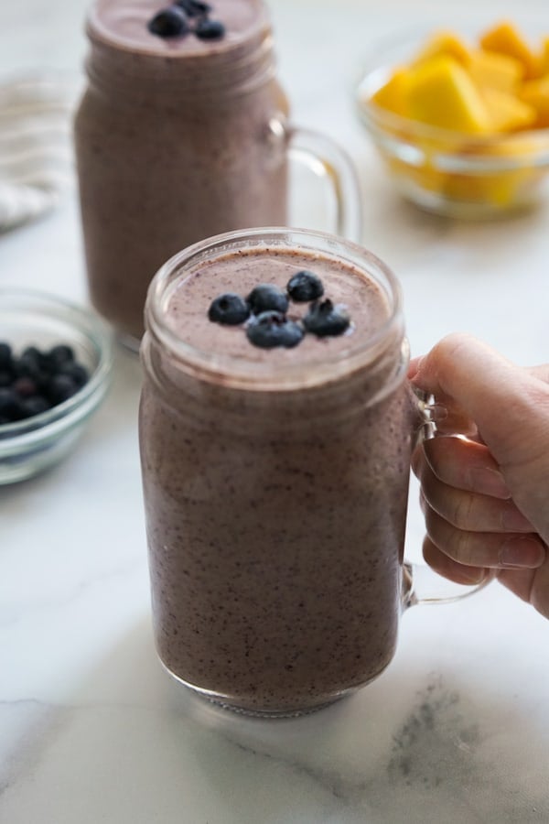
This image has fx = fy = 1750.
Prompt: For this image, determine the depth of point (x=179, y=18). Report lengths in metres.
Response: 0.647 metres

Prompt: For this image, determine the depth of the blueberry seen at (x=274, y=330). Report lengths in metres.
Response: 0.483 metres

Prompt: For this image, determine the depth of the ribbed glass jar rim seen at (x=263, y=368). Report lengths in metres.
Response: 0.468 metres

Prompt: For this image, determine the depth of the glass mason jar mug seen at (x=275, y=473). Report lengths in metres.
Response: 0.479 metres

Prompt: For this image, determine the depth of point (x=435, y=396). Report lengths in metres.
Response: 0.532 metres

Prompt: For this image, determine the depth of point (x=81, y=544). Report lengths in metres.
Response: 0.626 metres

